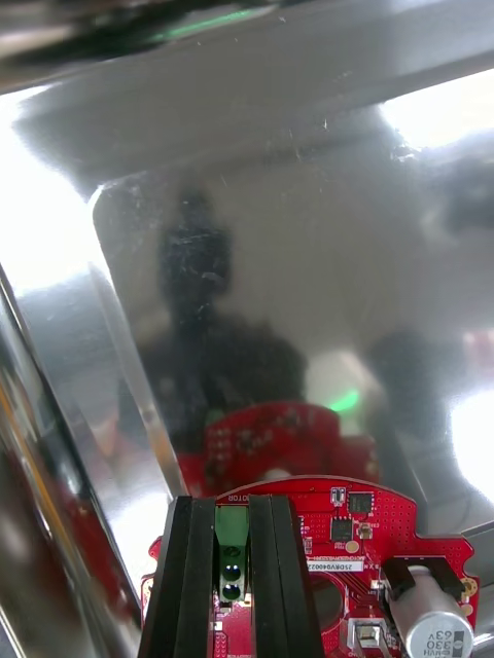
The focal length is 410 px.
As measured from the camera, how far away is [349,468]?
0.133m

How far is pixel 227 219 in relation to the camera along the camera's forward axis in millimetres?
115

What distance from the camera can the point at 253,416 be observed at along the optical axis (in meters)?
0.127

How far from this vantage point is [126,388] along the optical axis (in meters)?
0.121

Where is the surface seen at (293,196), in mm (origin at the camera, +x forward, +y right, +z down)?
(116, 16, -35)

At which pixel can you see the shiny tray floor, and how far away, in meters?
(310, 258), 0.120 meters

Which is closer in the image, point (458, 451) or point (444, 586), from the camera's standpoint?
point (444, 586)

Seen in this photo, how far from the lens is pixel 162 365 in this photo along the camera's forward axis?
4.77 inches

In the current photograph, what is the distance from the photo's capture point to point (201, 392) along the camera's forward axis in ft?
0.406

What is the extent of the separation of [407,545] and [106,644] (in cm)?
10.0

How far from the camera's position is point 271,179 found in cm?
11.5

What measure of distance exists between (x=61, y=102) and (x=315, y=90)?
0.069 metres

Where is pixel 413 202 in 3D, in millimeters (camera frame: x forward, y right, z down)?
(120, 52, -35)

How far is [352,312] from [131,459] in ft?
0.270

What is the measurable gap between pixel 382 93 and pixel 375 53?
10 mm

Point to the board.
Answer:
(351, 524)

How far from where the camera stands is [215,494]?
130 millimetres

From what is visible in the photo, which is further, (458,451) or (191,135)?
(458,451)
